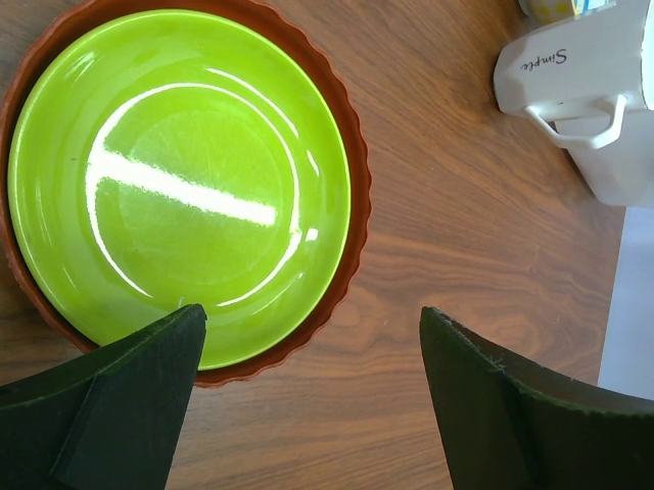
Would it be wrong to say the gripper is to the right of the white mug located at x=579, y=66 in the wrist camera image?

yes

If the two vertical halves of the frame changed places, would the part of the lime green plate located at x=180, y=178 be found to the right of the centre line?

yes

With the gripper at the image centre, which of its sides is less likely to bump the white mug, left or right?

left

